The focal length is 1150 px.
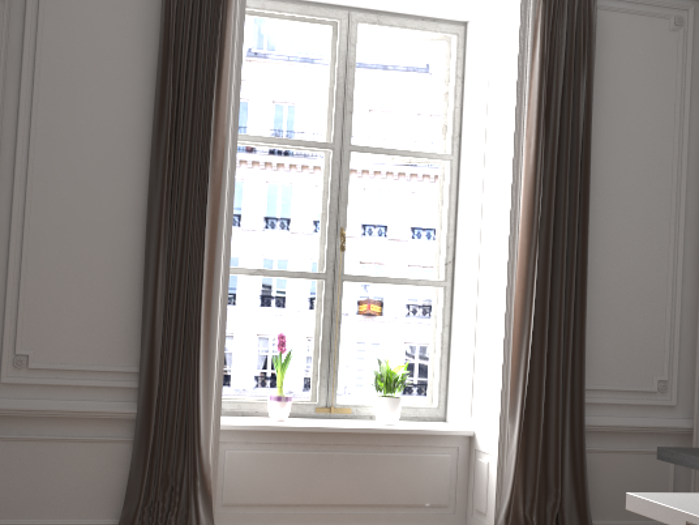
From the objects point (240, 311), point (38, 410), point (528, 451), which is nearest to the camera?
point (38, 410)

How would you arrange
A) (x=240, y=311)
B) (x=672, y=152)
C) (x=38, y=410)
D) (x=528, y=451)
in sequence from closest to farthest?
(x=38, y=410), (x=528, y=451), (x=672, y=152), (x=240, y=311)

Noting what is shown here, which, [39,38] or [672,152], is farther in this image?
[672,152]

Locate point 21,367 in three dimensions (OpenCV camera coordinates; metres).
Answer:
(-1.52, 0.49, 5.30)

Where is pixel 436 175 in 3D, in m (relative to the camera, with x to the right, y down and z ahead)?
(0.72, -0.72, 9.59)

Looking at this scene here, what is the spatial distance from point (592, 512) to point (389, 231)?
150 inches

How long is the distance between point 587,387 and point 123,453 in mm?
2472

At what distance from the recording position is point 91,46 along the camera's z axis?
543 centimetres

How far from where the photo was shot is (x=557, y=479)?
5.92 metres

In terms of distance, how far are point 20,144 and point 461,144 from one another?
8.54ft

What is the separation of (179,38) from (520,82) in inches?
72.1

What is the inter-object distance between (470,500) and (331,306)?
1306 mm

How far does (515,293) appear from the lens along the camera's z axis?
19.6 ft

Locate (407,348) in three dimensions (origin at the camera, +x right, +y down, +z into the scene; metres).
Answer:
(0.48, 0.70, 9.52)

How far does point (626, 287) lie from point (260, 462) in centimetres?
218

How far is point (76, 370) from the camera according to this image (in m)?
5.38

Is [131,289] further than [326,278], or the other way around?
[326,278]

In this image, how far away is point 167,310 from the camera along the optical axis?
544cm

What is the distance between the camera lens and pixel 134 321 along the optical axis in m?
5.48

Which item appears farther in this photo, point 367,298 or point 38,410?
point 367,298

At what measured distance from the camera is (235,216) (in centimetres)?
926

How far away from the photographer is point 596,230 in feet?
20.5

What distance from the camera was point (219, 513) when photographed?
594 centimetres
